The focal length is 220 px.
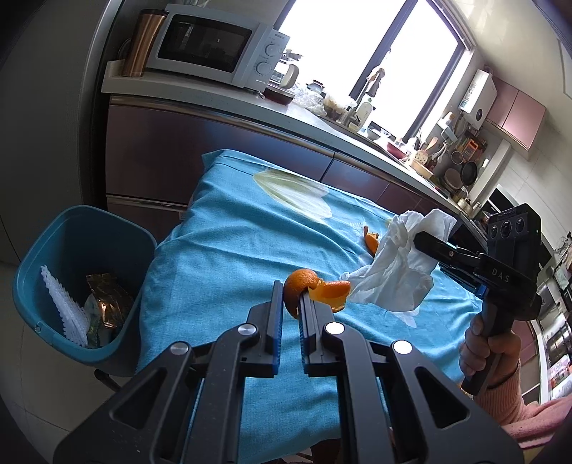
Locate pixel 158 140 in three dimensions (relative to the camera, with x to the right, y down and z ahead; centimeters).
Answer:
(-35.5, -24.7, 49.2)

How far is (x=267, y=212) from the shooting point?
302 millimetres

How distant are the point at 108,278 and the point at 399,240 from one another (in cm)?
43.1

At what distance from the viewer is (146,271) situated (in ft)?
0.908

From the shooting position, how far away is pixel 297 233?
1.025 feet

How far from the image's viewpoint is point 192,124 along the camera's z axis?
0.496m

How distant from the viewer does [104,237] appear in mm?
246

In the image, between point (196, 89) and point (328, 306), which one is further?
point (196, 89)

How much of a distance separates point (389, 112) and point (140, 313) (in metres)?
1.825

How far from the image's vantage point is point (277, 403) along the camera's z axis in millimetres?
136

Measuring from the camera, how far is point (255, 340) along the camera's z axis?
74mm

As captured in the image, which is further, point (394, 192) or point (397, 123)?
point (397, 123)

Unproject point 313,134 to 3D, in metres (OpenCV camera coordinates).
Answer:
(0.079, -0.298, 0.632)

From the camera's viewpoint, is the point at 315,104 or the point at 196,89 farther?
the point at 315,104

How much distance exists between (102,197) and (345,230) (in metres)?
0.747

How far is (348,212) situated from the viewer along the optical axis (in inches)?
17.69

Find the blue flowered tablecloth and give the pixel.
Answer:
(232,242)

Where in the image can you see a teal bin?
(43,257)

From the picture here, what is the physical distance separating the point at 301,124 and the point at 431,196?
3.080 ft
